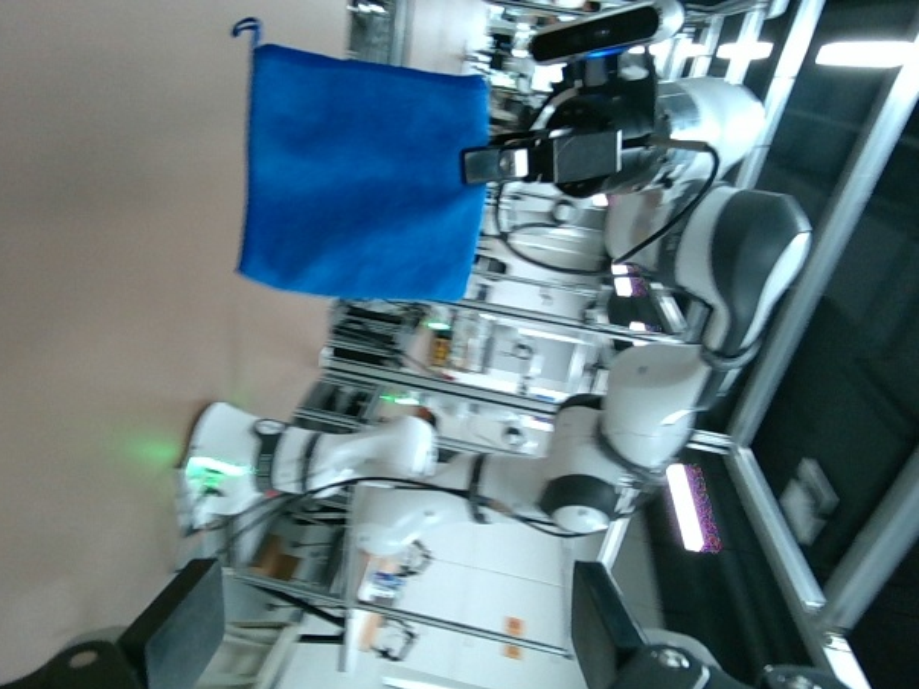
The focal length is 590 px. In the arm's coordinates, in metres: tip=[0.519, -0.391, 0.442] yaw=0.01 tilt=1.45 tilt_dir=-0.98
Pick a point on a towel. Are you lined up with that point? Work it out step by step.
Towel: pixel (363, 171)
Where the gripper would land if lowered vertically: left of the picture
Error right in the picture ~ 0.293 m
Error up in the picture ~ -0.129 m
Picture right, in the arm's axes = (cos(yaw), sin(yaw)) = (cos(0.01), sin(0.01)) = (1.000, 0.010)
Picture up, in the arm's axes = (-sin(yaw), cos(yaw)) = (-0.010, 1.000)
Move = error right * picture right + error up * picture up = 0.293 * (1.000, 0.010) + (-0.129) * (-0.010, 1.000) = (0.294, -0.126) m
Goal = tip + move = (0.519, -0.391) + (0.294, -0.126) = (0.813, -0.517) m
Distance to move = sqrt(0.294**2 + (-0.126)**2) = 0.320 m
Lined up (within 0.02 m)? 0.320 >= 0.02, so no
